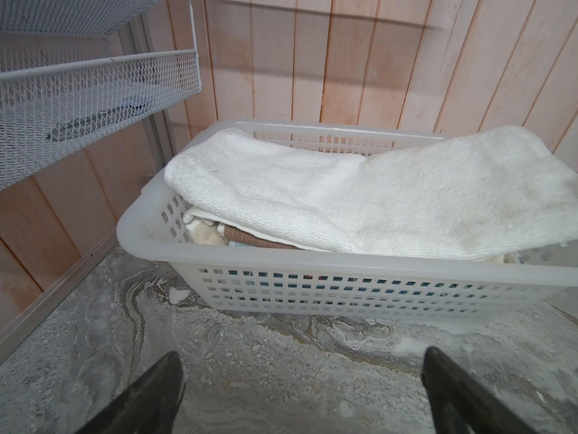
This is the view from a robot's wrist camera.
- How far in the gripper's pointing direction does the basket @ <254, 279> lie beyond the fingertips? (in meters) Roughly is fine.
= 0.08
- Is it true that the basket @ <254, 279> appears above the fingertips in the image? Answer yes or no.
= yes
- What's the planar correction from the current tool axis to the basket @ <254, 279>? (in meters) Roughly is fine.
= left: 0.03 / down: 0.03
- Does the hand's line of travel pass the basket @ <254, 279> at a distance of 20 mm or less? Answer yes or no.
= no
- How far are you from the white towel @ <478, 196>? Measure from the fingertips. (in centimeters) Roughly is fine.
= 23
